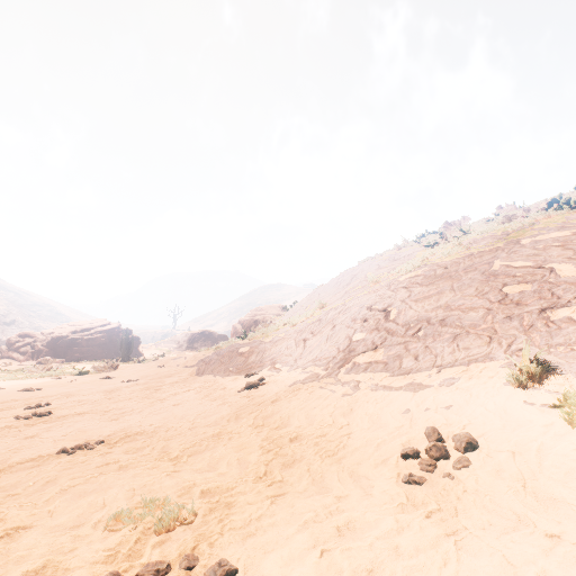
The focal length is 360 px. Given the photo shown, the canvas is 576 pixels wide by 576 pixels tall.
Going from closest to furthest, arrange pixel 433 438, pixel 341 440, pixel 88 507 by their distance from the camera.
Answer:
1. pixel 88 507
2. pixel 433 438
3. pixel 341 440

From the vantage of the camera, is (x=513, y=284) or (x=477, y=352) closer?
(x=477, y=352)

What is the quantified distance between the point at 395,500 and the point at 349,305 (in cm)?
727

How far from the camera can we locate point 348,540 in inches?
97.1

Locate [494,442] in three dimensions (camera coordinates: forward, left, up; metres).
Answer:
(3.38, -1.88, -1.41)

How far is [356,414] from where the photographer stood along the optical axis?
486cm

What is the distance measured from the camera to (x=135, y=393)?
10391 millimetres

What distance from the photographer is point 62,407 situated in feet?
27.9

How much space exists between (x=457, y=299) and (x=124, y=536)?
6.32 meters

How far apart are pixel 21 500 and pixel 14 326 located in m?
83.0

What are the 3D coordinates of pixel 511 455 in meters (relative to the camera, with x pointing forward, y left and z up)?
(3.12, -1.87, -1.40)

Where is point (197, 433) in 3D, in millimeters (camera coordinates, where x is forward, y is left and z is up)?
(5535, 1371, -2199)

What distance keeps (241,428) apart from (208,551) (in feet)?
10.1

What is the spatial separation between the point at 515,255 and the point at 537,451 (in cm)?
550

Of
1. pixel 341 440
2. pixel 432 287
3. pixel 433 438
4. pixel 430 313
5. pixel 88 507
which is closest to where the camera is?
pixel 88 507

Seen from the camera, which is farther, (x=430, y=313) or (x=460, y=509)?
(x=430, y=313)

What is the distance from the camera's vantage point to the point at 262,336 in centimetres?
1325

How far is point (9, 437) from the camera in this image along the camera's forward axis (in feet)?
19.2

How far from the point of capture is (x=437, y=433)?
3.59 metres

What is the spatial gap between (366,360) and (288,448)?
2.97m

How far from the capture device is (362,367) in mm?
6514

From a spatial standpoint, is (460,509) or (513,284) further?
(513,284)

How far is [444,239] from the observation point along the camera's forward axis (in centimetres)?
1373
